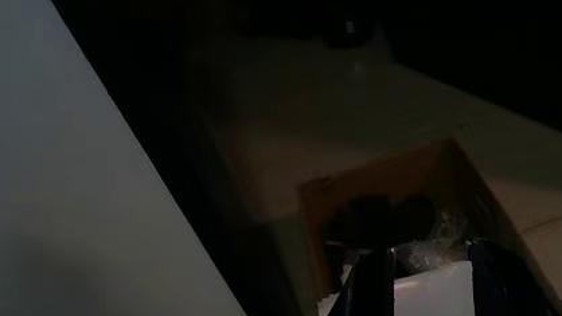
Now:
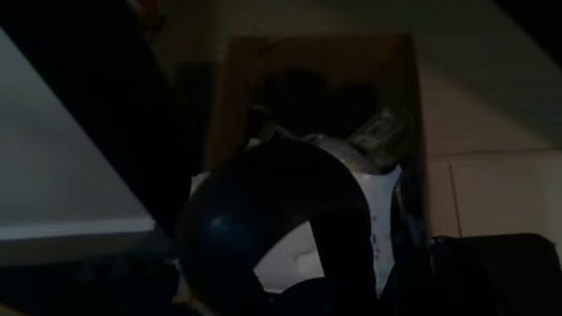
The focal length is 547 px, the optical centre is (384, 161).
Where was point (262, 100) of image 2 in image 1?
[334, 234]
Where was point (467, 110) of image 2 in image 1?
[513, 194]
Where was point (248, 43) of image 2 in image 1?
[311, 186]
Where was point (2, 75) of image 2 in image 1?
[162, 237]
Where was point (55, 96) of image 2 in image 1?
[204, 246]
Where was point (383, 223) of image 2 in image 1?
hidden
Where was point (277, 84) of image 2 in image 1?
[344, 216]
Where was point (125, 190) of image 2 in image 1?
out of view
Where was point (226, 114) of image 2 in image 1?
[315, 250]
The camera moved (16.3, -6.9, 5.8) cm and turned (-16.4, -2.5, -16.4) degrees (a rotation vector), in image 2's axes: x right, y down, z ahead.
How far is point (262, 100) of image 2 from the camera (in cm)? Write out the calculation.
Same point in image 1: (334, 234)
Lens distortion: small
Without the rotation = (334, 234) rotated by (16.4, 2.5, 16.4) degrees = (361, 65)
Disparity in x = 361 - 262 = 99 px
Pixels from centre = 361 - 384 = -23 px
Depth = (focal length * move right - pixels from centre * move ahead) / disparity = (547 * 16.3 - (-23) * 5.8) / 99 = (8916.1 - (-133.4)) / 99 = 9049.5 / 99 = 91.4 cm
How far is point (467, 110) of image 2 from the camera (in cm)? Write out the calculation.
Same point in image 1: (513, 194)
Lens distortion: small
Without the rotation = (513, 194) rotated by (16.4, 2.5, 16.4) degrees = (548, 77)
Disparity in x = 548 - 467 = 81 px
Pixels from centre = 548 - 384 = 164 px
Depth = (focal length * move right - pixels from centre * move ahead) / disparity = (547 * 16.3 - 164 * 5.8) / 81 = (8916.1 - 951.2) / 81 = 7964.9 / 81 = 98.3 cm
